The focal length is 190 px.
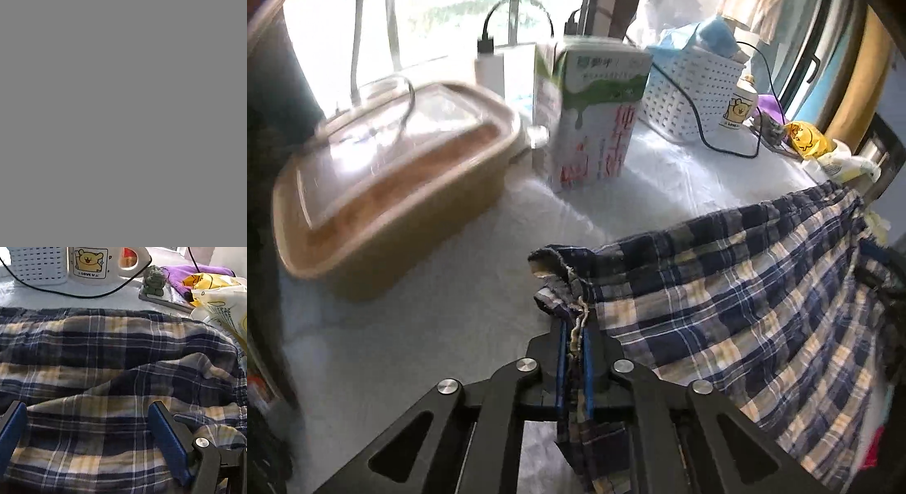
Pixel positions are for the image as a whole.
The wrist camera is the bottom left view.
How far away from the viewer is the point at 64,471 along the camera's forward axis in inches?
3.76

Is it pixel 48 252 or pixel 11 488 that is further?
pixel 48 252

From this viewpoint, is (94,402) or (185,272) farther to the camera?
(185,272)

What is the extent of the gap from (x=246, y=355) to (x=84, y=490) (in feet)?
0.758

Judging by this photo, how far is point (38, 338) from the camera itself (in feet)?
0.450

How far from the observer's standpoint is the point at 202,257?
1.602 m

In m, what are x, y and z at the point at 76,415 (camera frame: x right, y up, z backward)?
(-0.029, -0.029, -0.113)

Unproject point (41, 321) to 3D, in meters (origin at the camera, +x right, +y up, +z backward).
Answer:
(-0.071, 0.042, -0.150)

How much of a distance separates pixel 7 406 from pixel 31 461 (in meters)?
0.044

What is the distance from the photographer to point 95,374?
0.428 ft

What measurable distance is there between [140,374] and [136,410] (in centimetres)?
2.4

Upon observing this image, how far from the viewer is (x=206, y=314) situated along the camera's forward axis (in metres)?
0.218

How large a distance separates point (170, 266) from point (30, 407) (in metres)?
0.365

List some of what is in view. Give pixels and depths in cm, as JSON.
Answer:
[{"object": "tabletop", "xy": [3, 288], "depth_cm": 25.6}, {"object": "pants", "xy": [59, 352], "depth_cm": 13.4}]

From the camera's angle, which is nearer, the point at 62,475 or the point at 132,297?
the point at 62,475

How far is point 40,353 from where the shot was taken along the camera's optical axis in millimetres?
134

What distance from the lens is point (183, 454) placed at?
0.073 meters

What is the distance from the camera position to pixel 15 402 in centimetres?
9.5
